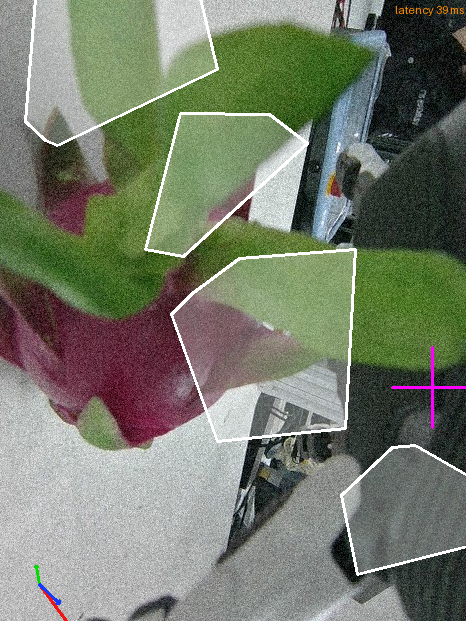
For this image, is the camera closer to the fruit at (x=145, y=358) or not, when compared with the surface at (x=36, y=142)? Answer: yes
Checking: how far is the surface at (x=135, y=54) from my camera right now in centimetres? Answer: 9.7
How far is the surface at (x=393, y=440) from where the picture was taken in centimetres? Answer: 7.8
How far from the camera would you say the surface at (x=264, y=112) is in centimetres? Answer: 6.1
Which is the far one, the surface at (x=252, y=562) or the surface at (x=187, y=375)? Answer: surface at (x=187, y=375)
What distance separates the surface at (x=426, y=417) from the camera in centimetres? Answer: 7.5
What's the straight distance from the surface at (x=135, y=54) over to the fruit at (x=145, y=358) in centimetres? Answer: 8.5
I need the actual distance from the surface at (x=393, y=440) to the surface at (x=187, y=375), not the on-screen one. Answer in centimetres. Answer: 8.2
